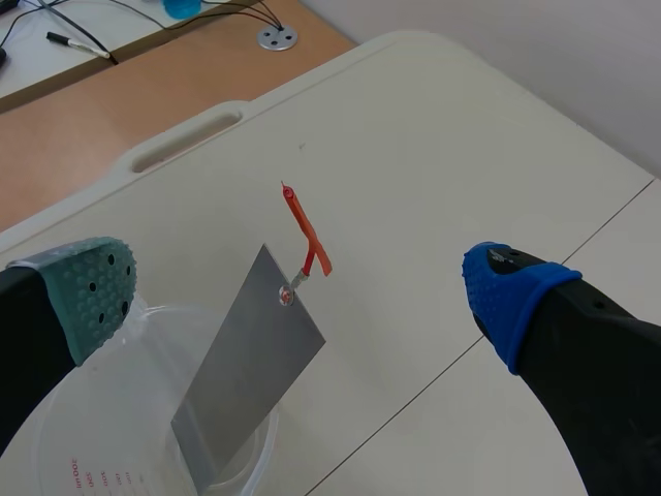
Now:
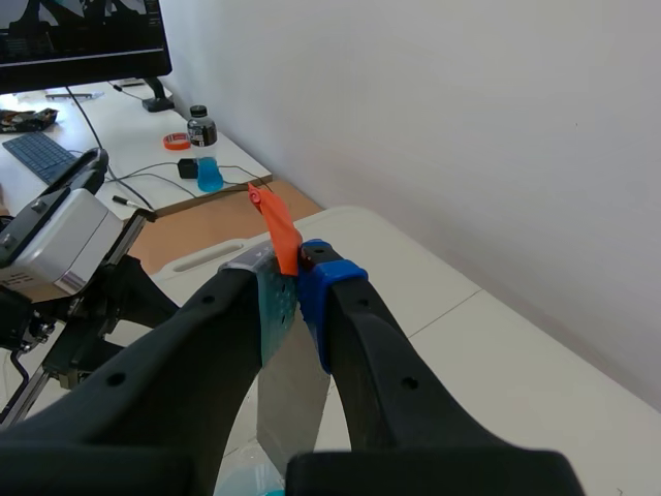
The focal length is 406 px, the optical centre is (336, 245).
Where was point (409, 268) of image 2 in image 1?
[526, 143]
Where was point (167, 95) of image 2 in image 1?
out of view
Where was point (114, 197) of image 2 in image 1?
[48, 35]
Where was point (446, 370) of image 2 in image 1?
hidden
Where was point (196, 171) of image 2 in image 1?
out of view
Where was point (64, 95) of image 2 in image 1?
out of view
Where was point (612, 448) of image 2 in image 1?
out of view
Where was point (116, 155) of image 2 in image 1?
out of view
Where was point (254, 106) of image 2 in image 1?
out of view
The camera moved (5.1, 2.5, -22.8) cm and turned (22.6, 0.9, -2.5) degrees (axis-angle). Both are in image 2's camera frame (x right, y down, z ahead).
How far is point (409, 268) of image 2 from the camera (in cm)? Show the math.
Match in image 1: (526, 143)
Lens distortion: small
Corrected for the turn = (526, 143) rotated by (-22.6, -0.9, 2.5) degrees = (516, 314)
Disparity in x = 516 − 409 = 107 px
Pixels from centre = 516 − 336 = 180 px
Depth = (focal length × move right − pixels from centre × move ahead) / disparity = (406 × 5.1 − 180 × (-22.8)) / 107 = (2070.6 − (-4104)) / 107 = 6174.6 / 107 = 57.7 cm
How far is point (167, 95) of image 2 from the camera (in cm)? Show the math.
Match in image 1: out of view, so can't triangulate
Estimated depth ≈ 164.4 cm
